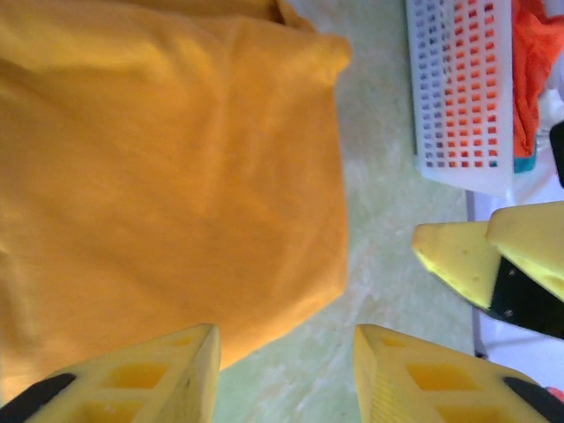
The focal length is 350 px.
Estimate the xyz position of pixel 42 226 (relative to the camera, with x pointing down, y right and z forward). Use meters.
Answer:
(0.006, -0.091, 0.131)

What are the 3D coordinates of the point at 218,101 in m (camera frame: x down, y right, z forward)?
(-0.062, -0.036, 0.197)

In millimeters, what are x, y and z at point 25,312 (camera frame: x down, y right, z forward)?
(37, -94, 126)

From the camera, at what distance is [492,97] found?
0.310 m

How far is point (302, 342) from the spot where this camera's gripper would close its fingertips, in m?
0.209

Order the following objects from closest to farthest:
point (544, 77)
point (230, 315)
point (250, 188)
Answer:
point (230, 315)
point (250, 188)
point (544, 77)

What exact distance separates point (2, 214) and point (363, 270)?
29.3cm

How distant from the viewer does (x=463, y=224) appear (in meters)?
0.214

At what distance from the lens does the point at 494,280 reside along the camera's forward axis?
21.1 centimetres

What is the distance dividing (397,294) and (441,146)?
17.1 centimetres

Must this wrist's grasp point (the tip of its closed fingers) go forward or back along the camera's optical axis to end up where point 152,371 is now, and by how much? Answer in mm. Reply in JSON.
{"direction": "back", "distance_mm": 25}

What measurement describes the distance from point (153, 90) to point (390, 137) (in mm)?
268

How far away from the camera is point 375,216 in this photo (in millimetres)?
356

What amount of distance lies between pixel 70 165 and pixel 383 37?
323mm

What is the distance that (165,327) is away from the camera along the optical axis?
0.520 feet

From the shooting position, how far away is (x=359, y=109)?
1.074 ft

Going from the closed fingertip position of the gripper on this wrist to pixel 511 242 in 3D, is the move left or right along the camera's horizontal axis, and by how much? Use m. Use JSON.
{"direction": "right", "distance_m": 0.085}

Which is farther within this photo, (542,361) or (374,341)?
(542,361)

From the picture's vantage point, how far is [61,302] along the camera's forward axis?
0.132 m

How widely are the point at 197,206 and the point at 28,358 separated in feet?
0.323

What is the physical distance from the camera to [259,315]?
7.69 inches

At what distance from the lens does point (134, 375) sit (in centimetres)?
7.1

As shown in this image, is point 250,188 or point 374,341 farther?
point 250,188

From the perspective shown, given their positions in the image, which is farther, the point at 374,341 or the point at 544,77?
the point at 544,77

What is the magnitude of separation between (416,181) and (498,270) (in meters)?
0.216

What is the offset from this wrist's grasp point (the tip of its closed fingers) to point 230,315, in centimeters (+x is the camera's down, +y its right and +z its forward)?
(2.6, -2.8, 8.8)

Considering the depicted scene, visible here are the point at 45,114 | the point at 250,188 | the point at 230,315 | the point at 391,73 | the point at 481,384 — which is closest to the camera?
the point at 481,384
